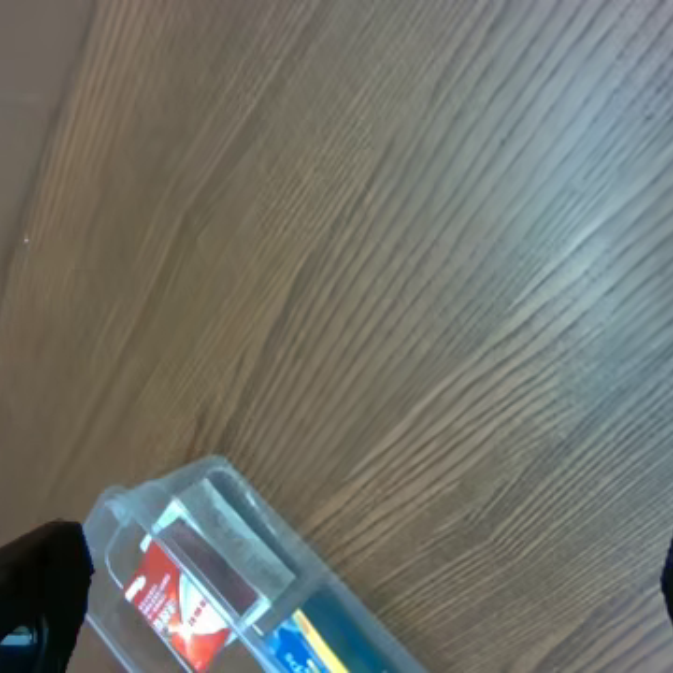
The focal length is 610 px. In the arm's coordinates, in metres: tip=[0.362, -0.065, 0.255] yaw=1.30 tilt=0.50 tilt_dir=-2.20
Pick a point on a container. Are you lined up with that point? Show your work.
Container: pixel (214, 582)
Where the gripper would land: (599, 287)
Error right in the image ≈ -0.230 m
Error up in the image ≈ -0.223 m
Image right, in the arm's axes = (cos(yaw), sin(yaw)) = (cos(1.30), sin(1.30)) = (0.267, 0.964)
Image up, in the arm's axes = (-sin(yaw), cos(yaw)) = (-0.964, 0.267)
Move = error right * image right + error up * image up = -0.230 * (0.267, 0.964) + (-0.223) * (-0.964, 0.267) = (0.154, -0.281) m
New position = tip + move = (0.362, -0.065) + (0.154, -0.281) = (0.516, -0.346) m
Length of the move = sqrt(0.154^2 + (-0.281)^2) = 0.320 m
Lined up (within 0.02 m)? 0.320 >= 0.02, so no
